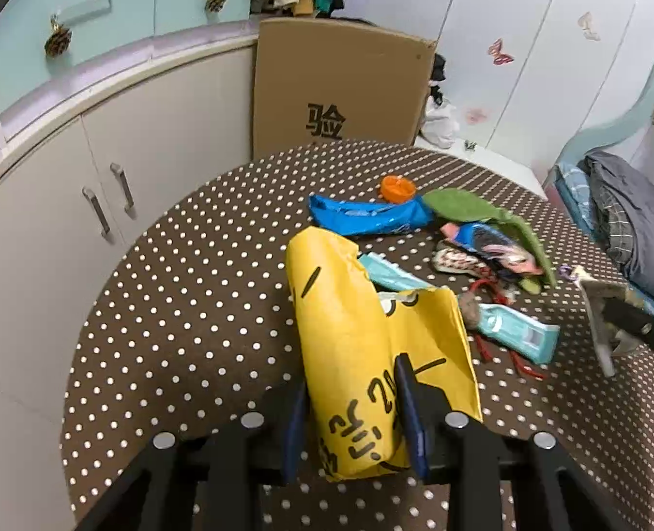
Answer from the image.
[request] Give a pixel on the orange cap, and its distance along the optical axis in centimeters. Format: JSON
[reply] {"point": [398, 189], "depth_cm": 25.3}
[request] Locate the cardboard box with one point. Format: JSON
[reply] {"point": [340, 86]}
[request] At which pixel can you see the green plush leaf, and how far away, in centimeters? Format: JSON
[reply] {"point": [466, 205], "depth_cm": 22.5}
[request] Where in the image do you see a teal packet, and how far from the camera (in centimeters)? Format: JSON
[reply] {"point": [514, 328], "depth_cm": 16.5}
